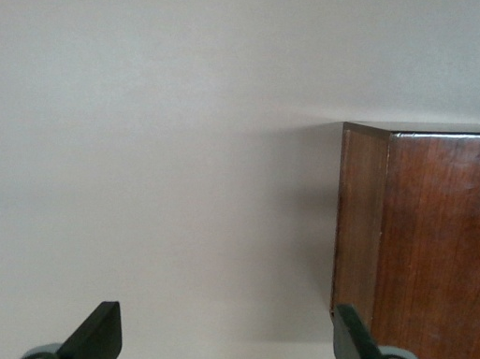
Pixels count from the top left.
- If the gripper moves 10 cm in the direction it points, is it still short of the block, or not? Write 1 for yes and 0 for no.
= 1
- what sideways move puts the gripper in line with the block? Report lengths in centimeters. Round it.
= right: 23
